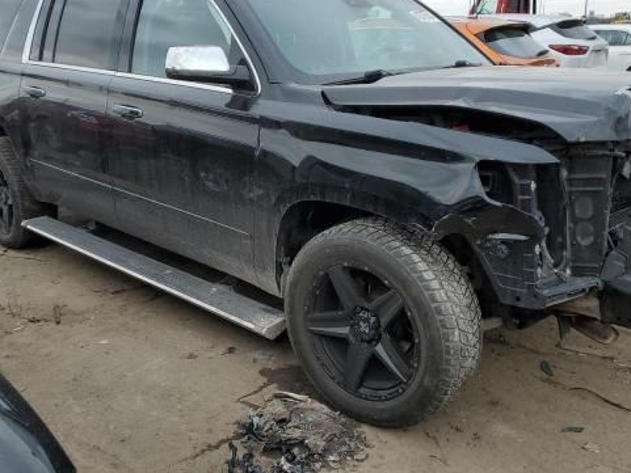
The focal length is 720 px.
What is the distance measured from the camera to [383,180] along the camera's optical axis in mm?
2820

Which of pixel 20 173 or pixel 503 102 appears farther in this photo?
pixel 20 173

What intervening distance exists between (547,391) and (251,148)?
187 centimetres

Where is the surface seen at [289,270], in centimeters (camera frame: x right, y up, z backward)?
(-12, -16, -337)

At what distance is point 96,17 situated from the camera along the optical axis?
169 inches

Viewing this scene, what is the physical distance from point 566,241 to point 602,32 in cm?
1558

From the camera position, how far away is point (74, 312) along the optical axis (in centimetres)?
443

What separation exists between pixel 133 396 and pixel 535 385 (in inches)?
77.3

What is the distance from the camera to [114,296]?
15.3 ft

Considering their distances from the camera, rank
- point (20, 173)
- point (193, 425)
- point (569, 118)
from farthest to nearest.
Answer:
point (20, 173)
point (193, 425)
point (569, 118)

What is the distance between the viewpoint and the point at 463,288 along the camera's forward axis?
2.82m

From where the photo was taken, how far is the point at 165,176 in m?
3.81

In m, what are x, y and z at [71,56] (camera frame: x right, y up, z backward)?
(-1.52, 1.12, -4.48)

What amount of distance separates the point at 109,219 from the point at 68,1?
1.43 m

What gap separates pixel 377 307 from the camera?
2992mm

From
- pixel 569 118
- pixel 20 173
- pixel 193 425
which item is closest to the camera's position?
pixel 569 118

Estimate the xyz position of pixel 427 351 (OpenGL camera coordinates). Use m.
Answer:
(0.44, -0.45, -2.82)

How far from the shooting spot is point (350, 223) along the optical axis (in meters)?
3.07

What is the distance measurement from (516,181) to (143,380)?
2086 millimetres

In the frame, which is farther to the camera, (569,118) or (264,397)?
(264,397)

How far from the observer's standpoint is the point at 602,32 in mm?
16438

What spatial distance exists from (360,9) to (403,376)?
208cm
